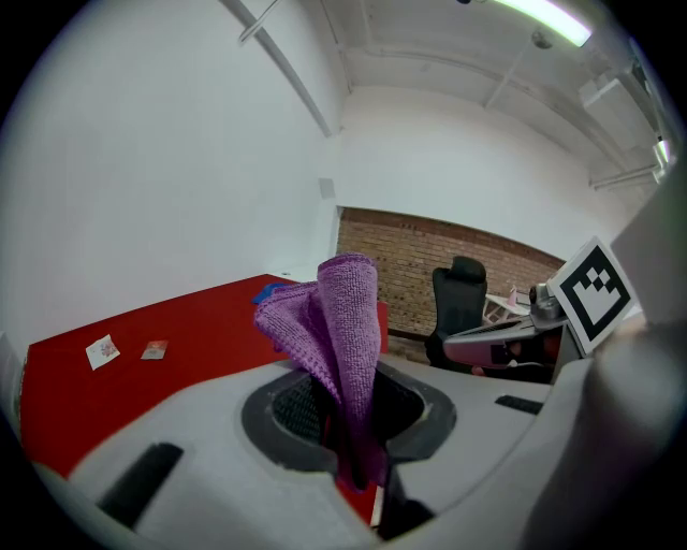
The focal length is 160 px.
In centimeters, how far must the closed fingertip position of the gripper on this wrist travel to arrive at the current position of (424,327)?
207.2

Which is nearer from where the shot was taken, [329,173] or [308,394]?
[308,394]

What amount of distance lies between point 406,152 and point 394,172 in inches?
11.38

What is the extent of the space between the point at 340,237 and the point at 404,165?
1.088 meters

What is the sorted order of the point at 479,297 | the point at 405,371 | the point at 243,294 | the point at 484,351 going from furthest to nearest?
the point at 479,297, the point at 243,294, the point at 484,351, the point at 405,371

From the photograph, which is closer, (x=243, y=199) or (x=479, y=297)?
(x=243, y=199)

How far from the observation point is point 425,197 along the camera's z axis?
149.3 cm

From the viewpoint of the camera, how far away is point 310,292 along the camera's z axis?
10.2cm

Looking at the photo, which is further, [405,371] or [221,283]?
[221,283]

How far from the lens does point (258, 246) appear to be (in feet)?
2.997

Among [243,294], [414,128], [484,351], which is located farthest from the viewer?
[414,128]

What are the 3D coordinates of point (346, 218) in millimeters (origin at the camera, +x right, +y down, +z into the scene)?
(26, -655, 1891)

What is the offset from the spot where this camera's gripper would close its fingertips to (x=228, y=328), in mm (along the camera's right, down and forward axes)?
(-357, 113, 303)

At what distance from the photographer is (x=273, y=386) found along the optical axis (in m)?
0.063

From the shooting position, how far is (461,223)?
1.446m

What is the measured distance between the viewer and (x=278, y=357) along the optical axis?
354 mm

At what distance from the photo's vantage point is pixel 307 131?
1.070 meters

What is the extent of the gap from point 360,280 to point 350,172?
1908 mm

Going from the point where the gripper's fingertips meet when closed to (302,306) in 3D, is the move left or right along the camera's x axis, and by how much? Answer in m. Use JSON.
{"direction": "left", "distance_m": 0.034}

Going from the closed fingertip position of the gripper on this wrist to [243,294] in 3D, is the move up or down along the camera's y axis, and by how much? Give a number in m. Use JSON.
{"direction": "down", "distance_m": 0.046}

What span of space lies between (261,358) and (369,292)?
38.4 centimetres

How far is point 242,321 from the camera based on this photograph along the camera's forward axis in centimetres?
46.3

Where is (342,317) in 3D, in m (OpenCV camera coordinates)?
(-0.001, 0.023, 0.080)

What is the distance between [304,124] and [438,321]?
5.971 ft

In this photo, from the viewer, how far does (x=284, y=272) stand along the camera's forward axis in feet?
3.757

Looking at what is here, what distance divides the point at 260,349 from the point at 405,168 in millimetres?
1935

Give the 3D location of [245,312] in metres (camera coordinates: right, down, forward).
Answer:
(-0.357, 0.142, 0.524)
